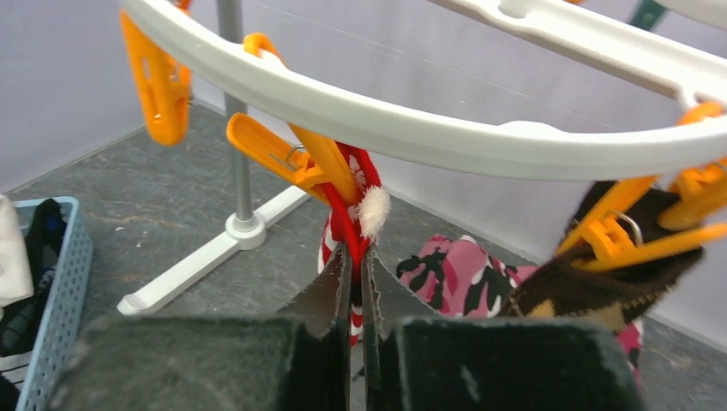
What forward distance along the tool axis separates the fingertips from the pale blue perforated basket at pixel x=54, y=340?
(A) 3 centimeters (B) 2 centimeters (C) 5 centimeters (D) 1 centimeter
(C)
Left/right offset of the pale blue perforated basket at pixel x=54, y=340 with respect to the end effector?
(A) 31 centimeters right (B) 31 centimeters left
(B)
